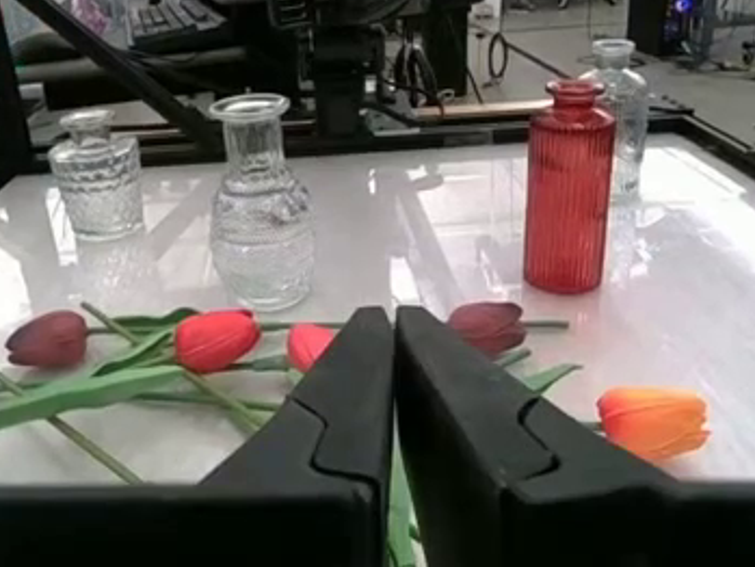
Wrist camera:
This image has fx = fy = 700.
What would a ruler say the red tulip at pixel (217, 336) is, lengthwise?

Roughly 46 mm at its longest.

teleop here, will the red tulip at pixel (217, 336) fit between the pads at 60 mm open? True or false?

true

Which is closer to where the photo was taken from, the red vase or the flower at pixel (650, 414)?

The flower is closer to the camera.

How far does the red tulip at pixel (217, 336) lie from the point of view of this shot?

I'd say 381 mm.

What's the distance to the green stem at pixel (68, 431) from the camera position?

337 mm from the camera.

